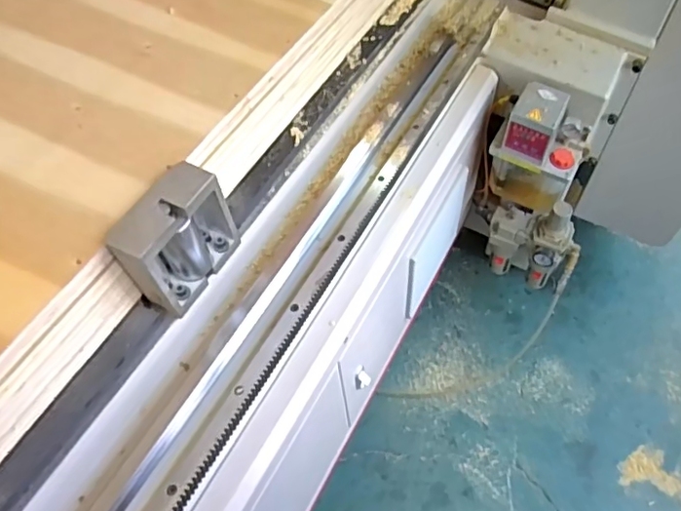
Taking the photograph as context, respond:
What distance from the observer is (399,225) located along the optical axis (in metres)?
0.938

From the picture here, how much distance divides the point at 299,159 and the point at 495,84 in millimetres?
471

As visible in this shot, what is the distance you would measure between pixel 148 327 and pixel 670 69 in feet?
4.381

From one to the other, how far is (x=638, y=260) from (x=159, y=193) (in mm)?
1512

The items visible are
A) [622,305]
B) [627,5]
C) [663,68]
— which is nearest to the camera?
[627,5]

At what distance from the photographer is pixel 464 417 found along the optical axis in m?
1.470

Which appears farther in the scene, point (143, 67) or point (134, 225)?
point (143, 67)

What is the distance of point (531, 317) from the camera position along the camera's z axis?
1614mm

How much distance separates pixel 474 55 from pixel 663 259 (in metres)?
1.001

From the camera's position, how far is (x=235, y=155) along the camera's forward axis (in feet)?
2.654

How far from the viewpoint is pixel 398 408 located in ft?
4.930

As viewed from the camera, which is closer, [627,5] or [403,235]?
[403,235]

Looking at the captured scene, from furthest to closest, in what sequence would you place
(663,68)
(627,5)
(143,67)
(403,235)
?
1. (663,68)
2. (627,5)
3. (403,235)
4. (143,67)

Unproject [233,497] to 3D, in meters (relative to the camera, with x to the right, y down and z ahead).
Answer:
(-0.125, 0.304, 0.751)

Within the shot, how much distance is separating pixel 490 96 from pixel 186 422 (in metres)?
0.814

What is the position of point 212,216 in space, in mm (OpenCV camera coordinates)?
(-160, -51, 803)

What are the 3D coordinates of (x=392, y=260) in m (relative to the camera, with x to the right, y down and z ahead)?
(0.093, 0.009, 0.946)

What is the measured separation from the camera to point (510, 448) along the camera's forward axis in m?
1.424

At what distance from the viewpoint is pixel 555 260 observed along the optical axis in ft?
4.419

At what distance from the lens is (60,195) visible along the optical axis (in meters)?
0.708

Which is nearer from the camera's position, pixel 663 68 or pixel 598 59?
pixel 598 59

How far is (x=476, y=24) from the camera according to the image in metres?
1.106

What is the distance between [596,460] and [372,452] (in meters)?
0.591
